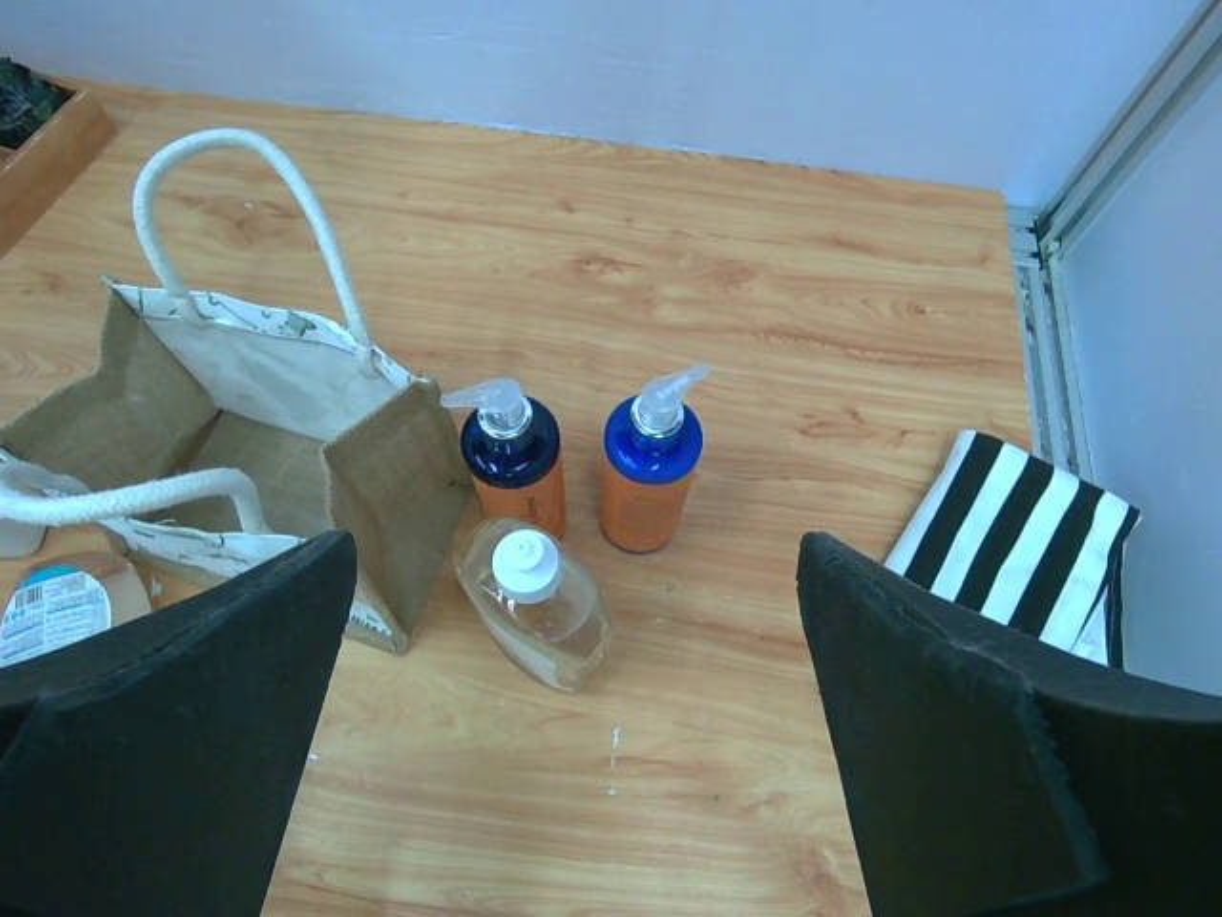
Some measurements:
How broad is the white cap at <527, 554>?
3 centimeters.
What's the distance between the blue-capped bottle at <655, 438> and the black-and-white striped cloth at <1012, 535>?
29 centimeters.
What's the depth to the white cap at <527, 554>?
33 centimeters.
